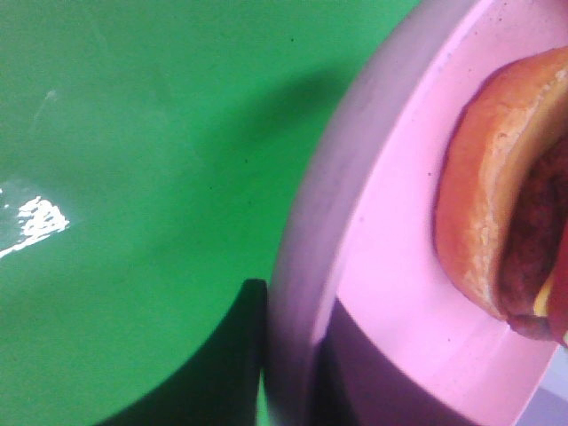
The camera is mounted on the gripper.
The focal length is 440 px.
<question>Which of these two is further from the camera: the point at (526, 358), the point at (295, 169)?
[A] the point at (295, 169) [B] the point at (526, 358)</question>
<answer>A</answer>
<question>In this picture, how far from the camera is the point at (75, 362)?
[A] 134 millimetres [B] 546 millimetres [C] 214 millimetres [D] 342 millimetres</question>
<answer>C</answer>
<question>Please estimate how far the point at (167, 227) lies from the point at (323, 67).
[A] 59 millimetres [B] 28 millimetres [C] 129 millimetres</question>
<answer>C</answer>
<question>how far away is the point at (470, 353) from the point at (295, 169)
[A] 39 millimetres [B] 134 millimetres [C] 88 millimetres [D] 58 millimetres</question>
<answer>B</answer>
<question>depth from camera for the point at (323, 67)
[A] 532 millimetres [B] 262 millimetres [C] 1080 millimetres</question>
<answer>B</answer>
